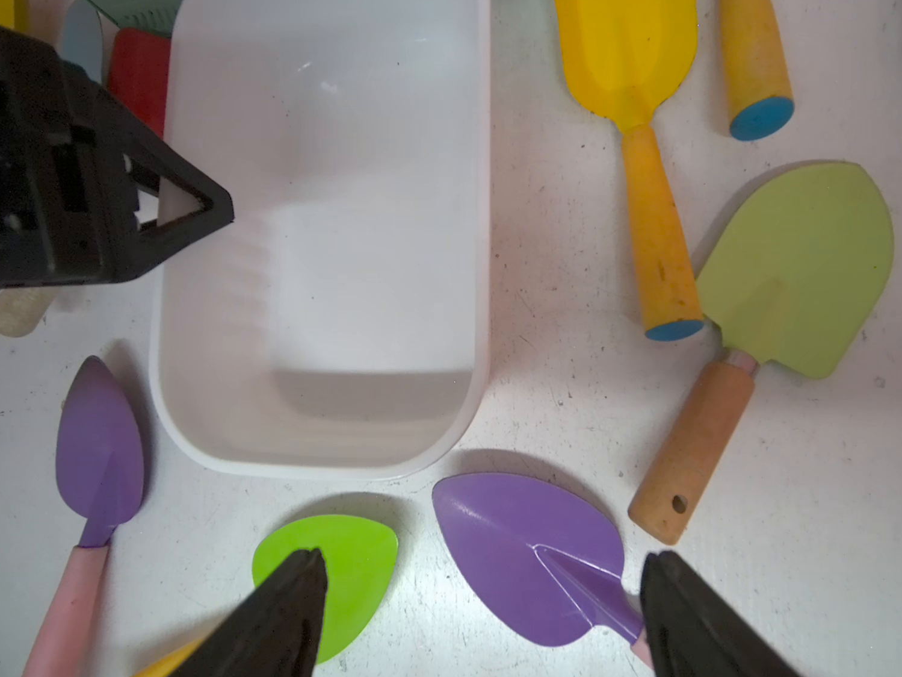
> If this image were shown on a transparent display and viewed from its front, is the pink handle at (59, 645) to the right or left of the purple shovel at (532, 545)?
left
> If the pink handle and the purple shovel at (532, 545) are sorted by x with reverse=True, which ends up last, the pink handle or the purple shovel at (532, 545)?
the pink handle
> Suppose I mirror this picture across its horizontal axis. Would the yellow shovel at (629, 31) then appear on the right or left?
right
